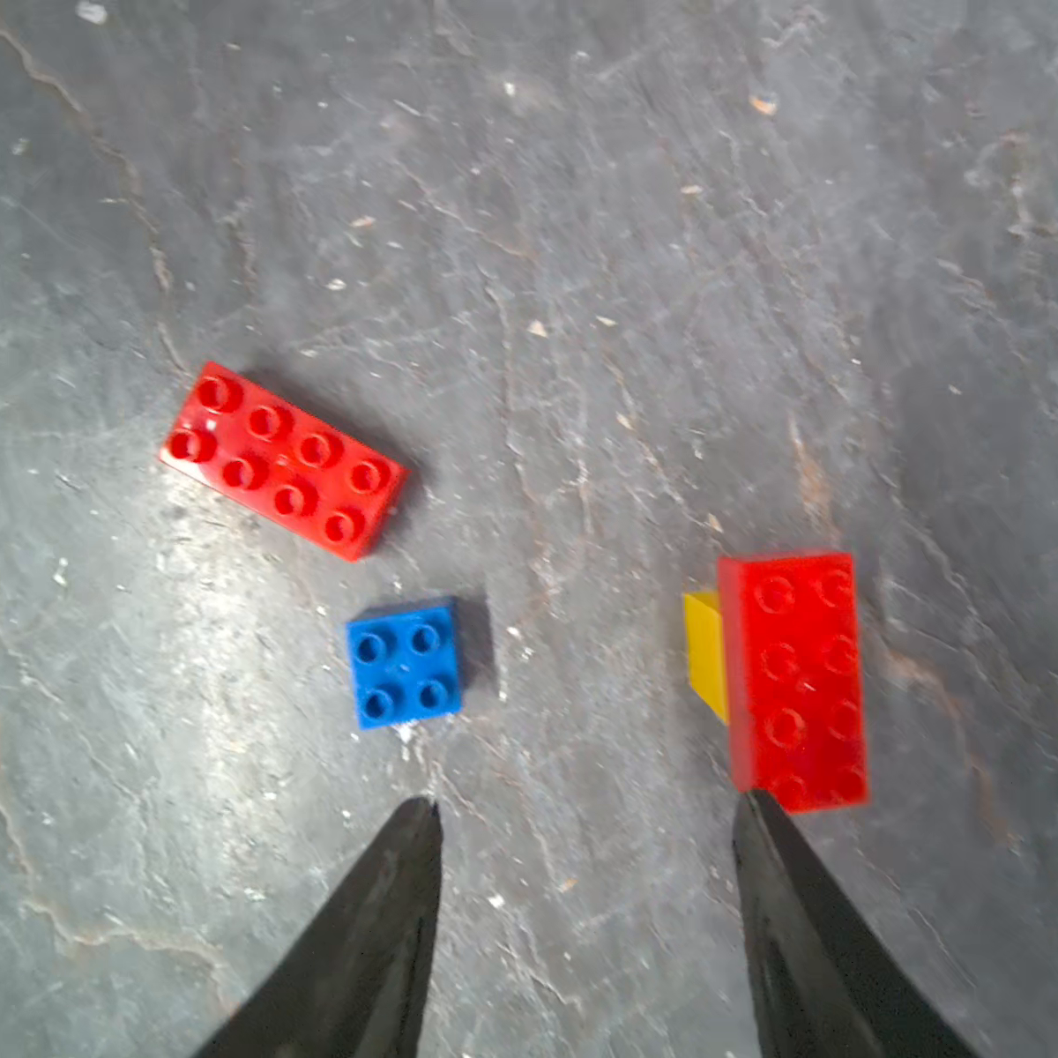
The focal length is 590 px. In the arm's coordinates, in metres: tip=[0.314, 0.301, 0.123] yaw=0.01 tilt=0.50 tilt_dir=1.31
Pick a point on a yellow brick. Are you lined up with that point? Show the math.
Yellow brick: at (705, 655)
Where the gripper would land: (541, 675)
Error right in the image ≈ 0.052 m
Error up in the image ≈ 0.009 m
Image right, in the arm's axes = (cos(yaw), sin(yaw)) = (cos(0.01), sin(0.01)) = (1.000, 0.010)
Image up, in the arm's axes = (-sin(yaw), cos(yaw)) = (-0.010, 1.000)
Move = error right * image right + error up * image up = 0.052 * (1.000, 0.010) + 0.009 * (-0.010, 1.000) = (0.052, 0.010) m
Goal = tip + move = (0.314, 0.301) + (0.052, 0.010) = (0.366, 0.311) m
Distance to move = sqrt(0.052^2 + 0.010^2) = 0.053 m
Lined up (within 0.02 m)? 0.053 >= 0.02, so no
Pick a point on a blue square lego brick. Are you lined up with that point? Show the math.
Blue square lego brick: at (406, 674)
Where the gripper would land: (541, 675)
Error right in the image ≈ -0.043 m
Error up in the image ≈ 0.005 m
Image right, in the arm's axes = (cos(yaw), sin(yaw)) = (cos(0.01), sin(0.01)) = (1.000, 0.010)
Image up, in the arm's axes = (-sin(yaw), cos(yaw)) = (-0.010, 1.000)
Move = error right * image right + error up * image up = -0.043 * (1.000, 0.010) + 0.005 * (-0.010, 1.000) = (-0.043, 0.005) m
Goal = tip + move = (0.314, 0.301) + (-0.043, 0.005) = (0.271, 0.306) m
Distance to move = sqrt((-0.043)^2 + 0.005^2) = 0.043 m
Lined up (within 0.02 m)? 0.043 >= 0.02, so no
